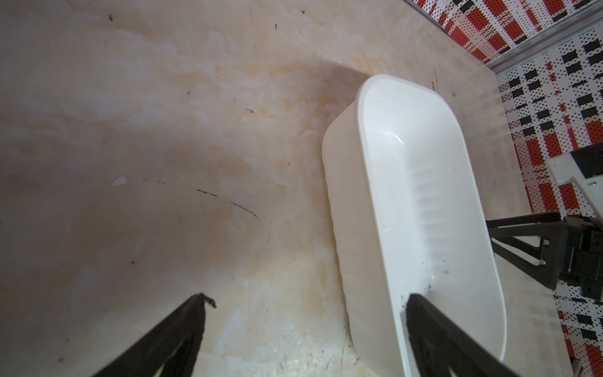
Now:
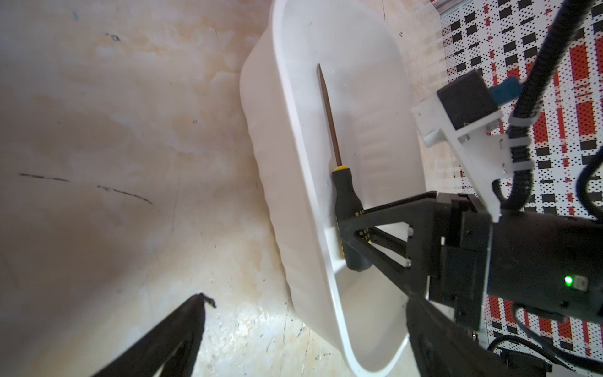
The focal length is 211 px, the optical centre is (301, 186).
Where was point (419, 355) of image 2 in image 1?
on the gripper
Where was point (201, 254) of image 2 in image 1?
[284, 263]
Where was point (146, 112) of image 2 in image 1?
[261, 156]
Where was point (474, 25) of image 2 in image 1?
[537, 81]
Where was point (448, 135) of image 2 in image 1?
moved
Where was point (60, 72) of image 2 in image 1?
[223, 131]
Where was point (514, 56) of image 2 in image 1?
[593, 108]
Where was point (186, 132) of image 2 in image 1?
[283, 170]
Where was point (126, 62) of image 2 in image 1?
[254, 125]
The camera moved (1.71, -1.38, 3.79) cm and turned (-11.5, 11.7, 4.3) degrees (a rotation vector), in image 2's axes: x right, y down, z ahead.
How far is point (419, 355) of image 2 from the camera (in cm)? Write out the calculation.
Same point in image 1: it moves with the camera, so can't triangulate
Depth by eye ≈ 8.4 cm
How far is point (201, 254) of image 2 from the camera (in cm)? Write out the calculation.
Same point in image 1: (284, 263)
Lens distortion: small
With the camera's turn undone = (284, 263) rotated by (11.5, -11.7, -4.3) degrees = (246, 222)
Shift in x = 246 − 201 = 45 px
Pixels from centre = 246 − 301 = -55 px
Depth = (focal length × move right − pixels from centre × move ahead) ÷ shift = (211 × 1.71 − (-55) × 3.79) ÷ 45 = (360.81 − (-208.45)) ÷ 45 = 569.26 ÷ 45 = 12.7 cm
